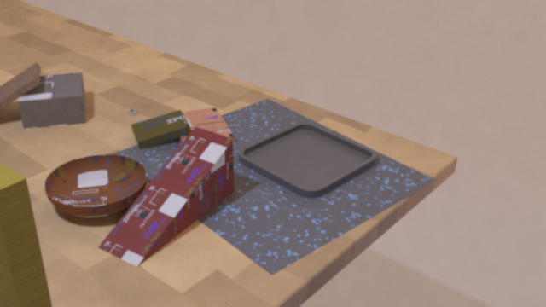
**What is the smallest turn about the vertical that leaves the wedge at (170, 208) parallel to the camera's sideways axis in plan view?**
57 degrees.

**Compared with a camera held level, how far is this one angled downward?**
29 degrees.

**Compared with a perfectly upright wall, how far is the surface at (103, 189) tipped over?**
90 degrees.

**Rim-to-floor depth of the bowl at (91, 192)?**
0.028 meters.

